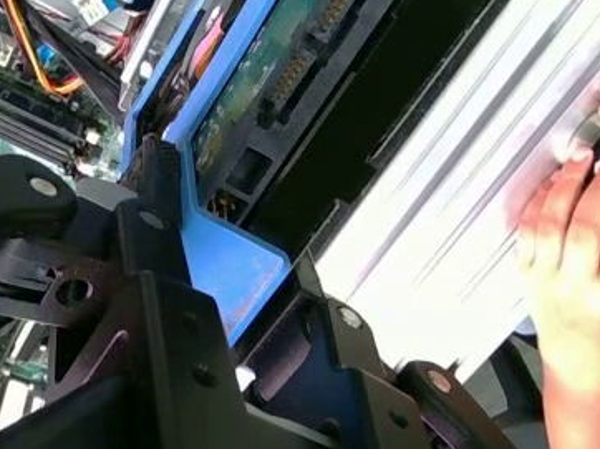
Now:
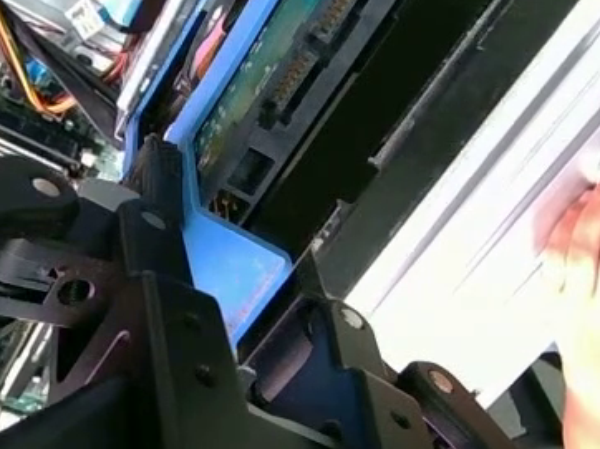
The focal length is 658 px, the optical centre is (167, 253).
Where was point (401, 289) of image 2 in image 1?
[385, 263]
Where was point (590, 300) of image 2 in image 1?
[556, 272]
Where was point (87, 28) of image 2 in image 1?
[92, 15]
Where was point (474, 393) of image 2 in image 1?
[456, 371]
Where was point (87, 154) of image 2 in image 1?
[91, 133]
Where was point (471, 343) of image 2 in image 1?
[451, 316]
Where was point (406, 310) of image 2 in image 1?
[390, 284]
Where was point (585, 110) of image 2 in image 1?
[554, 94]
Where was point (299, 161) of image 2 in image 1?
moved
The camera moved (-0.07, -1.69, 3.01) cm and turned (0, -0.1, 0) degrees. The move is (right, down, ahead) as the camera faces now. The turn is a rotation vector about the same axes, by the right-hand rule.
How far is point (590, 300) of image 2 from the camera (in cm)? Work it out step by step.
Same point in image 1: (556, 272)
Lens distortion: too large to triangulate
Depth ≈ 40.0 cm
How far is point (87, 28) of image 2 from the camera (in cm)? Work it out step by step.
Same point in image 1: (92, 15)
Lens distortion: small
With the camera's turn undone = (92, 15) rotated by (0, 0.1, 0) degrees = (93, 15)
Shift in y = 15 - 28 = -13 px
Pixels from centre = 15 - 253 = -238 px
Depth = (focal length · move down - pixels from centre · move ahead) / shift = (658 · (-1.69) - (-238) · 3.01) / (-13) = (-1112.02 - (-716.38)) / (-13) = -395.64 / (-13) = 30.4 cm
